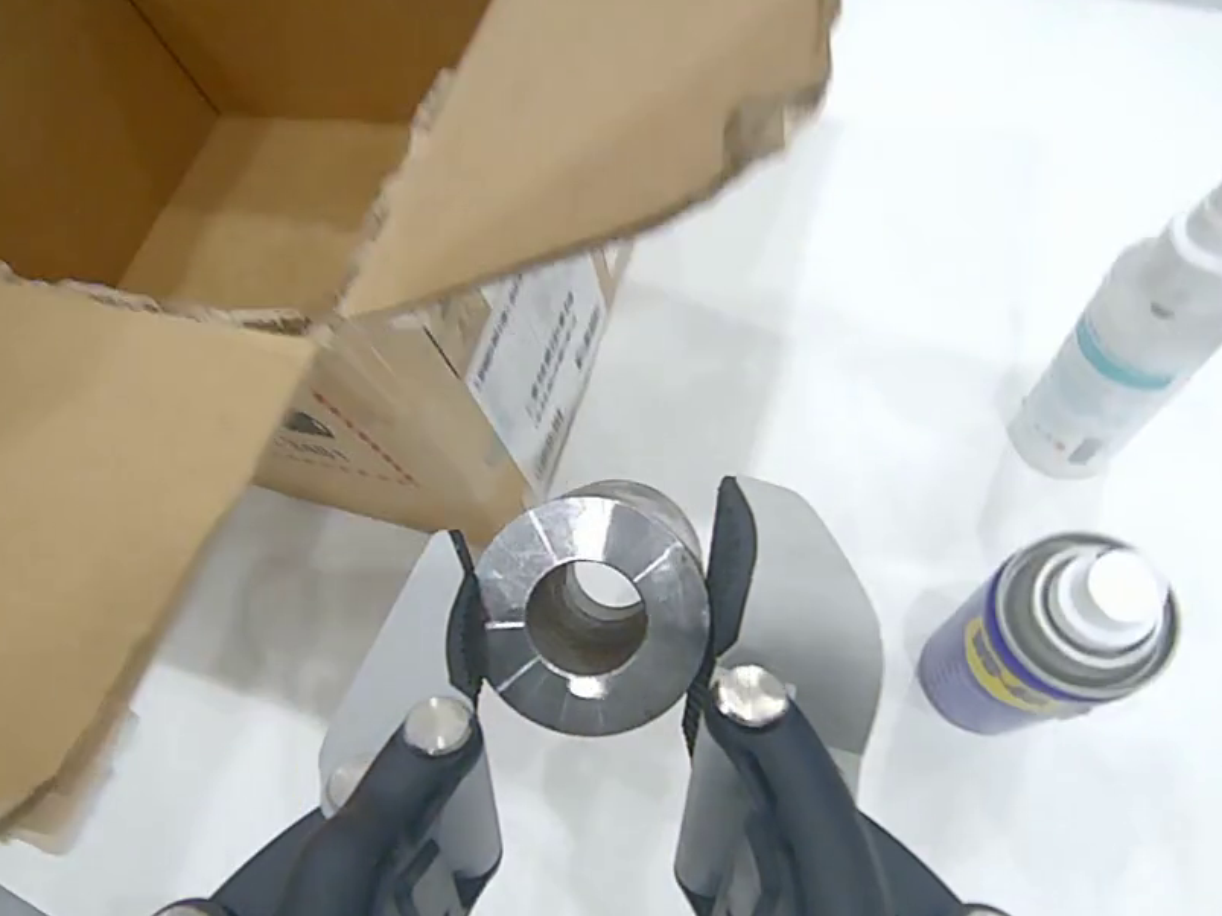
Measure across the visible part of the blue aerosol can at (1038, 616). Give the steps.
Actual size: about 4.4 cm
Edges: (1015, 553), (1074, 715)
Apparent size = sqrt((1074 - 1015)^2 + (715 - 553)^2) = 172 px
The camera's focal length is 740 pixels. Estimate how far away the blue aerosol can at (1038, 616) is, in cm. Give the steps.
Depth = focal length * actual size / apparent size = 740 * 4.4 / 172 = 18.9 cm
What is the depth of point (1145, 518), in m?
0.280
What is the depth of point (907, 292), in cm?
33.6
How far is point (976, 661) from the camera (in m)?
0.212
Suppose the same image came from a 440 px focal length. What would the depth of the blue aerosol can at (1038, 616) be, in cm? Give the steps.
Depth = focal length * actual size / apparent size = 440 * 4.4 / 172 = 11.3 cm
